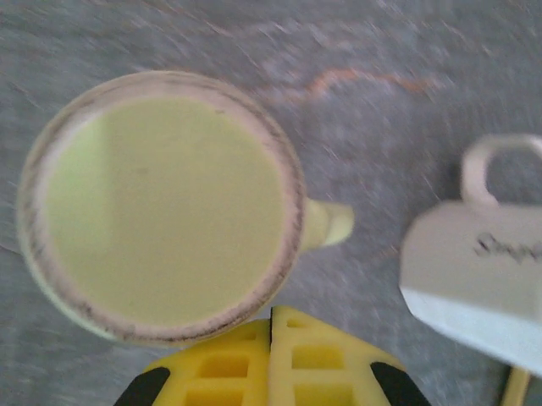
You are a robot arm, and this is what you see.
Of the spot at (397, 79) and the white mug at (474, 271), which one is farther from the camera?
Answer: The spot at (397, 79).
How much extra depth does the spot at (489, 308) have over the spot at (251, 241)?
Answer: It's 7.8 centimeters farther away.
What's the depth of the spot at (265, 195) in this frame?
Answer: About 6.7 centimeters from the camera.
If you measured from the camera, would the spot at (269, 194) or the spot at (531, 200) be closer?
Answer: It looks like the spot at (269, 194) is nearer.
